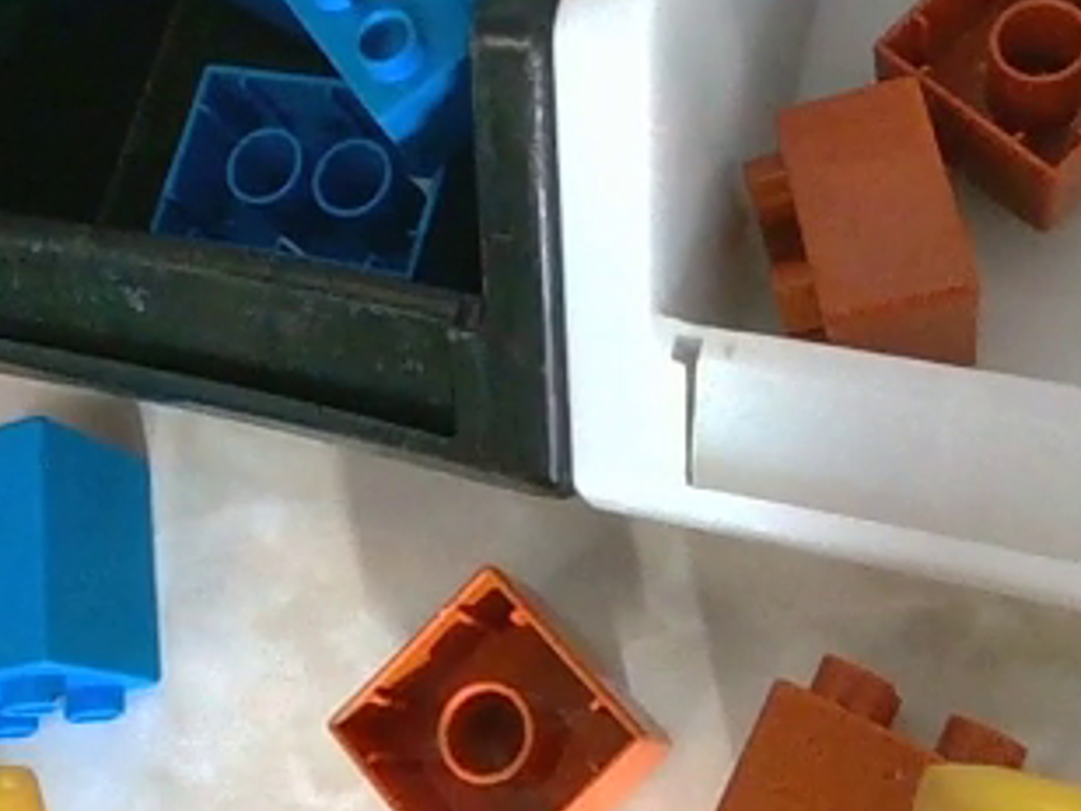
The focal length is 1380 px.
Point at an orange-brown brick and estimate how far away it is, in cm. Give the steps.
Position in the image: (872, 260)
Endpoints: (770, 264), (960, 213)
Apparent size = √((960 − 770)² + (264 − 213)²) = 197 px
True size ≈ 2.6 cm
Depth = focal length × true size / apparent size = 1380 × 2.6 / 197 = 18.2 cm
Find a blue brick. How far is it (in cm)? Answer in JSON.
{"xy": [8, 616], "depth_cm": 19.9}
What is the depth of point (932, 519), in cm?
15.9
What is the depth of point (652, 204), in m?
0.154
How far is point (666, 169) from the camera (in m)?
0.156
